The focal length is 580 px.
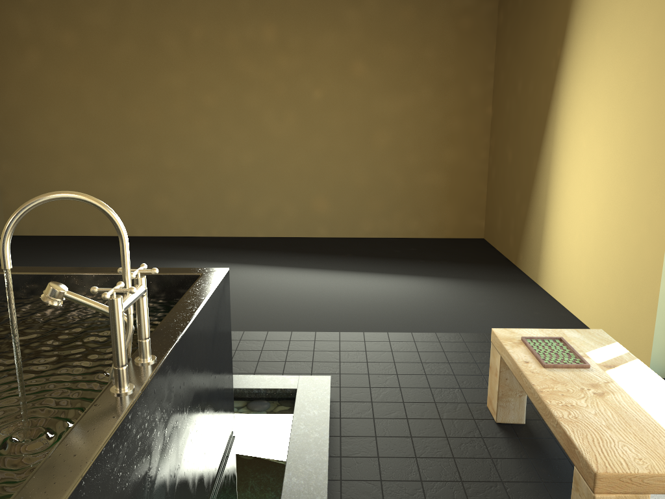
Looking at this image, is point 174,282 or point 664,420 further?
point 174,282

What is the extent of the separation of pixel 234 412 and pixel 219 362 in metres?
0.59

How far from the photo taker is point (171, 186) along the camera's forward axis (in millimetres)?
6491

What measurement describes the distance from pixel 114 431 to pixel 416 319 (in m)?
2.99

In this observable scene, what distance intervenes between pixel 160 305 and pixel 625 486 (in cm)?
170

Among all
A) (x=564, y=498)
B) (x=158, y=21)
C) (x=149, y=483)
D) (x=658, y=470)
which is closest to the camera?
(x=149, y=483)

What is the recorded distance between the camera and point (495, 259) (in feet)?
18.4

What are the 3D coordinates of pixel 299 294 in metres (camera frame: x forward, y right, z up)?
(4.50, -0.26, -0.42)

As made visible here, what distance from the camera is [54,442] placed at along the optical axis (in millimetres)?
1339

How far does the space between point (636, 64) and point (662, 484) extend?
8.05 feet

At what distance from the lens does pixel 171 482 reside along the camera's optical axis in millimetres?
1570

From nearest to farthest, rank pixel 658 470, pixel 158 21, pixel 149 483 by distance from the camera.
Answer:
1. pixel 149 483
2. pixel 658 470
3. pixel 158 21

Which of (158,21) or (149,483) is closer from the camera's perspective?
(149,483)

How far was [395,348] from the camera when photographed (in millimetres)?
3469

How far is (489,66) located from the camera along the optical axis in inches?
243

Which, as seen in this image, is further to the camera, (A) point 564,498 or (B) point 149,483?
(A) point 564,498

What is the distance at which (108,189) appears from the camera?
650 cm

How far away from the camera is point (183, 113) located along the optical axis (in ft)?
20.7

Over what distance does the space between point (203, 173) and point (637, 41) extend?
453 centimetres

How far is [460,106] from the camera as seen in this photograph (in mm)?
6272

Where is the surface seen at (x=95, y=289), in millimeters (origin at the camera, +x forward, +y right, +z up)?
(1280, -526, -108)

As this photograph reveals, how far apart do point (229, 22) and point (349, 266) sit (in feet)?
9.68

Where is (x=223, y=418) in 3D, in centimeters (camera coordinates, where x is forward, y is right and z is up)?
(229, -43, -70)
